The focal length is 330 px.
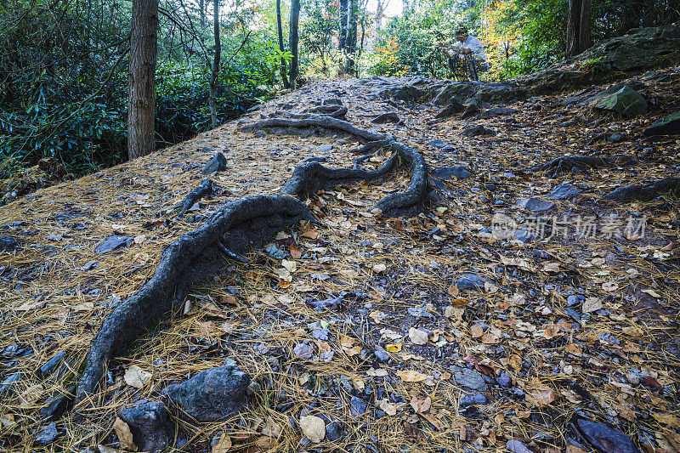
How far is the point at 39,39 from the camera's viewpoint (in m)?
4.80

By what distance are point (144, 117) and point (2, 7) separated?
2.82 metres

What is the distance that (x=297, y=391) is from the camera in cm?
157

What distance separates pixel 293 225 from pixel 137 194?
5.92ft

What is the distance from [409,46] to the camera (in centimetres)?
1322

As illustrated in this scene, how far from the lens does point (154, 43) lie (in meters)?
4.88

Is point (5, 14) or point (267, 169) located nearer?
point (267, 169)

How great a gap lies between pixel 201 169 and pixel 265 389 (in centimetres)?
304

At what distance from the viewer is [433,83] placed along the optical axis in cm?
878

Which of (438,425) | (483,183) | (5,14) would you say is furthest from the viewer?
(5,14)

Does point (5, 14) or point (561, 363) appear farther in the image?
point (5, 14)

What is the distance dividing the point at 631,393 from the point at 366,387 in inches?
52.3

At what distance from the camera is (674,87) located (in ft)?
14.5

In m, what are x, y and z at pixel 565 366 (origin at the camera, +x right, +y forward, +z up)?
(1.24, 1.80, -0.77)

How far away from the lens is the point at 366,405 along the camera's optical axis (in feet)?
5.10

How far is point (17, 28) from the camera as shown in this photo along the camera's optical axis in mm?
4875

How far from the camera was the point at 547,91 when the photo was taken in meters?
6.45

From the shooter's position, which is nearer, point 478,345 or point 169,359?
point 169,359

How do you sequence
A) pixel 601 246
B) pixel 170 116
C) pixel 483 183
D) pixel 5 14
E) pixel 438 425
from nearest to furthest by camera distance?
pixel 438 425
pixel 601 246
pixel 483 183
pixel 5 14
pixel 170 116

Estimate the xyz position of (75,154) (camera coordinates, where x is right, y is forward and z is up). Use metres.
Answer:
(-4.95, 6.14, 1.35)

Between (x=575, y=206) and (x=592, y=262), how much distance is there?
0.83 m

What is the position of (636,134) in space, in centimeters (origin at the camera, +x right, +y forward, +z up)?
(356, 394, 110)

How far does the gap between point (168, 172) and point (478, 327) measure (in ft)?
12.1
